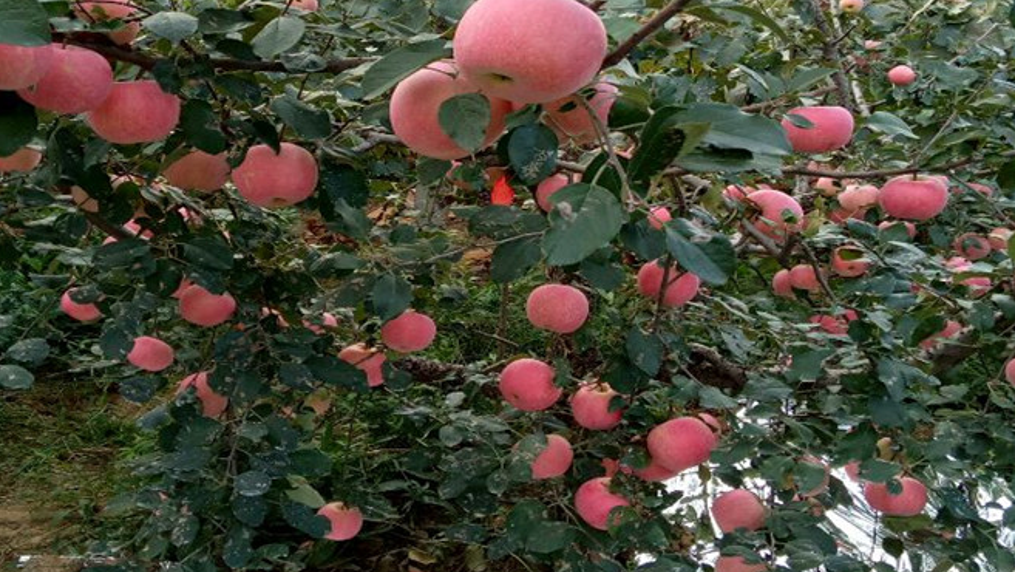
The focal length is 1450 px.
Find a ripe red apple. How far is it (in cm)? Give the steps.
Location: (529, 44)
Edge pixels: (454, 42), (606, 47)
Size in pixels = √((606 - 454)² + (47 - 42)²) = 152 px
Physical size ≈ 9.0 cm
Distance from the camera = focal length · physical size / size in pixels = 1450 · 9.0 / 152 = 85.9 cm
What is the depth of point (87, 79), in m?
1.03
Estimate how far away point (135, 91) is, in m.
1.10
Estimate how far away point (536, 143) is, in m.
0.96
